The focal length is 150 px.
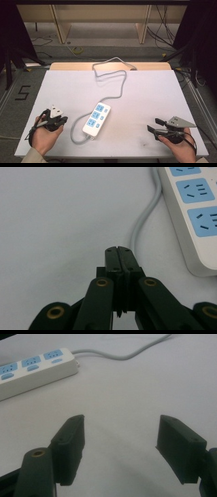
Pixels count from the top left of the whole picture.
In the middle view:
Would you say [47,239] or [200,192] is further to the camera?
[47,239]

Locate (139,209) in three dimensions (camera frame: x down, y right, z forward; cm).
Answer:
(-5.3, 4.3, 20.0)

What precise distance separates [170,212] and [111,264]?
137 mm

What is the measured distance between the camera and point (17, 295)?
0.535 feet

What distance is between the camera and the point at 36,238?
0.631 feet

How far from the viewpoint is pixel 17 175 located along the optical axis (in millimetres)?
247

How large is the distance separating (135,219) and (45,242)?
12.1cm

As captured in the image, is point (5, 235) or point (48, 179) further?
point (48, 179)

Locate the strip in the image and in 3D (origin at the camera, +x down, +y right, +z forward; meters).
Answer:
(206, 218), at (-0.031, 0.102, 0.155)

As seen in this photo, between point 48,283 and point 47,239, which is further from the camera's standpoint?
point 47,239

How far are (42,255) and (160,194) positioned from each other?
17.7 centimetres

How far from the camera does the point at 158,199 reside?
20.4 centimetres

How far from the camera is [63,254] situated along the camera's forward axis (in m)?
0.181

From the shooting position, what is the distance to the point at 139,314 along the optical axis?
73 millimetres

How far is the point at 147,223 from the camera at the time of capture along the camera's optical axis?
0.625ft

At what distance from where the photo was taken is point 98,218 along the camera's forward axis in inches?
7.83

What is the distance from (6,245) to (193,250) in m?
0.225

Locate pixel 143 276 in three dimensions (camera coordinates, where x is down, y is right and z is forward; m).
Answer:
(0.016, 0.020, 0.083)
